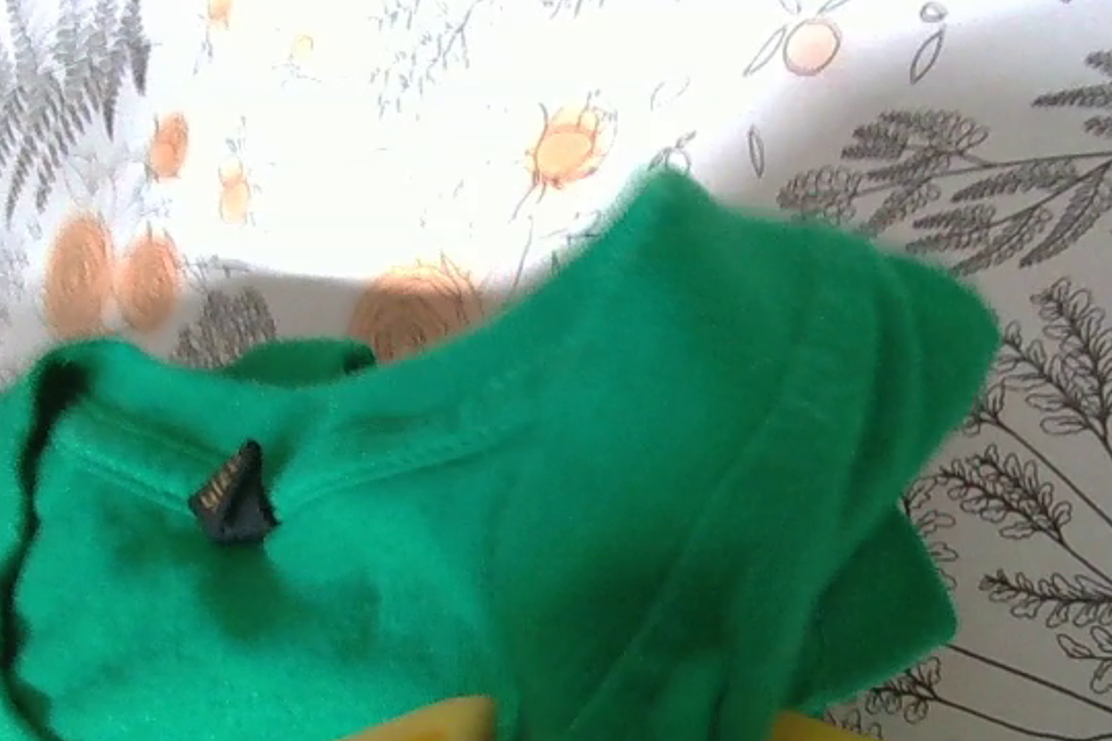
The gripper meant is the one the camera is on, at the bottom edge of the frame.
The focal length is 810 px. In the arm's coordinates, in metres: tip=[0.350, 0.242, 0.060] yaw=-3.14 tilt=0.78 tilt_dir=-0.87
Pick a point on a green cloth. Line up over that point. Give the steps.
Green cloth: at (606, 513)
Where the gripper would land: (592, 731)
Error right in the picture ≈ 0.004 m
Error up in the picture ≈ 0.025 m
Picture right, in the arm's axes = (cos(yaw), sin(yaw)) = (cos(-3.14), sin(-3.14)) = (-1.000, -0.002)
Picture up, in the arm's axes = (-sin(yaw), cos(yaw)) = (0.002, -1.000)
Move = error right × picture right + error up × picture up = 0.004 × (-1.000, -0.002) + 0.025 × (0.002, -1.000) = (-0.004, -0.025) m
New position = tip + move = (0.350, 0.242) + (-0.004, -0.025) = (0.346, 0.217) m
Distance to move = √((-0.004)² + (-0.025)²) = 0.025 m
Lined up already (within 0.02 m)? 0.025 ≥ 0.02, so no
